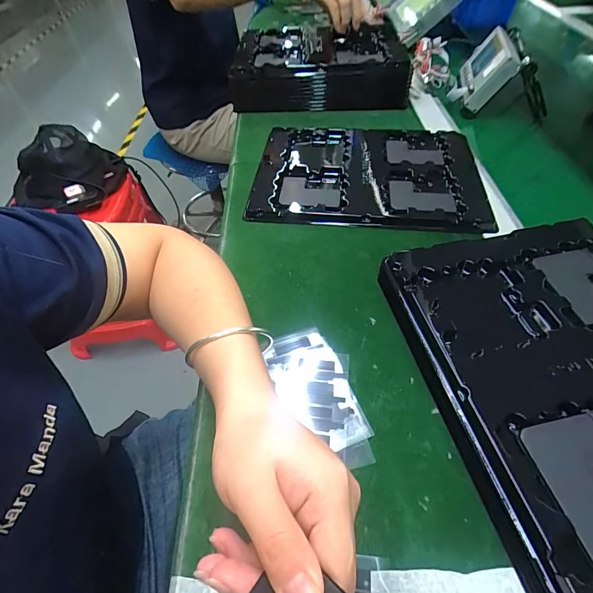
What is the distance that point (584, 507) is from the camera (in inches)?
8.37

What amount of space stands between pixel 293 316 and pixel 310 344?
37 mm

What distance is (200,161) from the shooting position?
1175 millimetres

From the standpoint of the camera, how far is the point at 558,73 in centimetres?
108.6

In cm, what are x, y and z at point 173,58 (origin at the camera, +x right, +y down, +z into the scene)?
(-31.9, -61.6, 91.9)

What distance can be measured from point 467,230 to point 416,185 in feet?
0.321

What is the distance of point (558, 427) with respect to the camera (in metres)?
0.237

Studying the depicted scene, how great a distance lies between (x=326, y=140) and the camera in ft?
1.844

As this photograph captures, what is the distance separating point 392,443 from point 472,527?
6.8cm

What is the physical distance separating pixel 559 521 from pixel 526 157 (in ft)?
2.042

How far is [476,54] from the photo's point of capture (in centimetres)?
63.4

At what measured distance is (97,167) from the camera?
966 mm

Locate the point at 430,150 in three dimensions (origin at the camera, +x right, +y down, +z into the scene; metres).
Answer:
(0.193, -0.210, 0.512)

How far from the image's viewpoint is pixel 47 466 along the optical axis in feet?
0.726

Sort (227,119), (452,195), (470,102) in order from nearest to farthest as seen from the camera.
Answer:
(452,195) → (470,102) → (227,119)

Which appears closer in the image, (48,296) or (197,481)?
(48,296)

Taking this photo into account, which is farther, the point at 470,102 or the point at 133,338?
the point at 133,338

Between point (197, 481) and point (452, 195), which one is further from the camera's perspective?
point (452, 195)

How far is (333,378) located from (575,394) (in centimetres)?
17.1

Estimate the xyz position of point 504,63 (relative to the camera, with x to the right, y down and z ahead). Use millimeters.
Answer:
(300, -337, 513)

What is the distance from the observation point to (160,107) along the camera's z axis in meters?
0.985

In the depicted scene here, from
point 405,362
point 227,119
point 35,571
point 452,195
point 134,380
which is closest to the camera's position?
point 35,571

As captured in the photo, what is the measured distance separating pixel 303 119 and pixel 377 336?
447 mm
